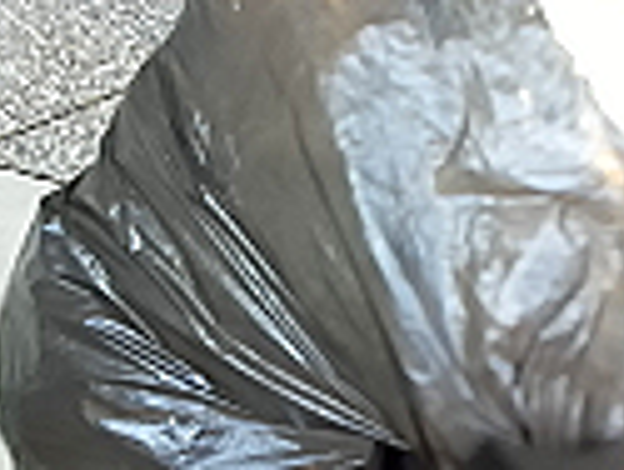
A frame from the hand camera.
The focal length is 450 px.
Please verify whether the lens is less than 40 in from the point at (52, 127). Yes.
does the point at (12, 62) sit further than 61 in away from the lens No.
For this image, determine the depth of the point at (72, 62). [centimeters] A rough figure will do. 75
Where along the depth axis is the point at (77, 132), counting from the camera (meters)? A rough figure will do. 0.71
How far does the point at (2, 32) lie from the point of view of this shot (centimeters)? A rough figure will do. 76
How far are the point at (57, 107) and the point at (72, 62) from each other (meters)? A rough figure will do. 0.08
